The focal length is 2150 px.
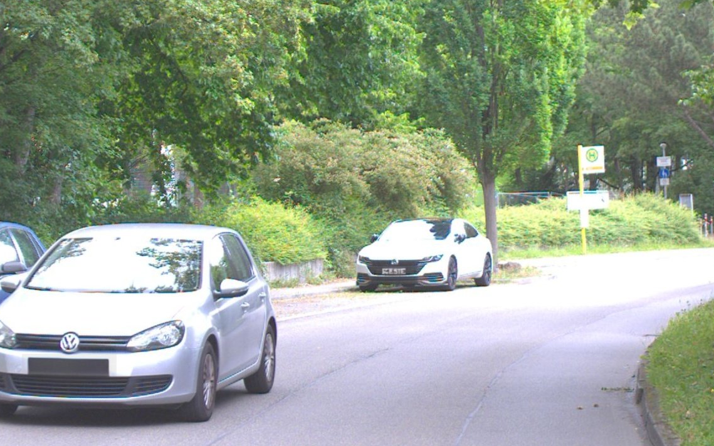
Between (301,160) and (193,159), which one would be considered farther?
(301,160)

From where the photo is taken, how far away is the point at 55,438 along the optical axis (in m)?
15.0

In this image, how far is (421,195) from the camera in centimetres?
5170

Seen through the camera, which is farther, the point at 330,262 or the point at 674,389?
the point at 330,262

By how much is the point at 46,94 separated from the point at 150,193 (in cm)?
1231

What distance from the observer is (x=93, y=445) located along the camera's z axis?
1464 centimetres

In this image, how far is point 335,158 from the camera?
48.3m

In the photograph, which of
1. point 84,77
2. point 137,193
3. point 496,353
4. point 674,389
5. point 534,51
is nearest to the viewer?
point 674,389

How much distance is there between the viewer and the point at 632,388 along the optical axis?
1959cm

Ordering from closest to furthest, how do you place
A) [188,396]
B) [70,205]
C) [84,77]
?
[188,396], [84,77], [70,205]

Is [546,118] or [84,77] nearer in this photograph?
[84,77]

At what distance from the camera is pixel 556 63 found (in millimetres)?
46869

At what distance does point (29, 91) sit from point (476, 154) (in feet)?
82.9

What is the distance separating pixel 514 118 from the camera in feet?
159

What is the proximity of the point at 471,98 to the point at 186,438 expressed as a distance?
114ft

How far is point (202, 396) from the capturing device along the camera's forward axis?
52.6 feet

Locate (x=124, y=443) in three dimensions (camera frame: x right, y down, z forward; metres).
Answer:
(-1.59, 1.50, 14.59)

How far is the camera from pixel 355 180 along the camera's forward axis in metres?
48.3

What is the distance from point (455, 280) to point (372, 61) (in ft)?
17.7

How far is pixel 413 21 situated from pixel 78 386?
78.9ft

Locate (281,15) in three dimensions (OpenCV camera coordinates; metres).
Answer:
(-1.00, -2.74, 28.50)

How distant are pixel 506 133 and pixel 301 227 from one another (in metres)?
6.80

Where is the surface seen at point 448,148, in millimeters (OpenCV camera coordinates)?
(2358, -1924, 55493)
